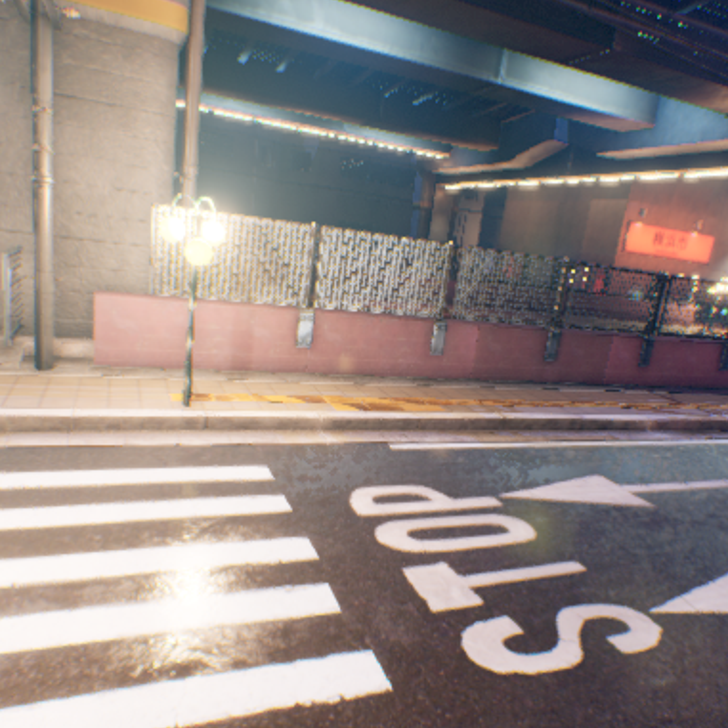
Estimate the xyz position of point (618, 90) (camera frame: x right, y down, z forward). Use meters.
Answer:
(9.58, -10.17, 23.28)

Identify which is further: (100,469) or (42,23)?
(42,23)

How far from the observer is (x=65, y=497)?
5.18m

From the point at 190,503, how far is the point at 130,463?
1.08 metres

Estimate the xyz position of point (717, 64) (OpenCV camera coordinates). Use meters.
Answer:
(10.31, -8.66, 17.97)

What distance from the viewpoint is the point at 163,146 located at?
9.68 m

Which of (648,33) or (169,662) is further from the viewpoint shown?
(648,33)

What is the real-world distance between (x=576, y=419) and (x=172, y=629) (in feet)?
23.0

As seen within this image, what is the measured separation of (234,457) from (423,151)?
118 feet

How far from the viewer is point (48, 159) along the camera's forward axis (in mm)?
7620

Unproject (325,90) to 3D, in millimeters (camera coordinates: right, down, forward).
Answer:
(-1783, -13076, 30491)

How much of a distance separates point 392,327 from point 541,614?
20.6 ft

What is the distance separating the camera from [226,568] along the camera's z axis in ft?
14.4

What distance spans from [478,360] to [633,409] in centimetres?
273

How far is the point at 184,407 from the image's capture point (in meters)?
7.31

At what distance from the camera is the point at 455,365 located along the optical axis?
34.8 ft

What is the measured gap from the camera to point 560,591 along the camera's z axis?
4.57m

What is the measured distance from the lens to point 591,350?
11583 millimetres

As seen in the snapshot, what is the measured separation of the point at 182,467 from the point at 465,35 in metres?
15.5

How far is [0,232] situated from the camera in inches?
360

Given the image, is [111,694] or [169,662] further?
[169,662]

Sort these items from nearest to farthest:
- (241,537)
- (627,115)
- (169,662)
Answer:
1. (169,662)
2. (241,537)
3. (627,115)

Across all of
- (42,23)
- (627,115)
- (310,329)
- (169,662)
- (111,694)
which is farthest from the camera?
(627,115)
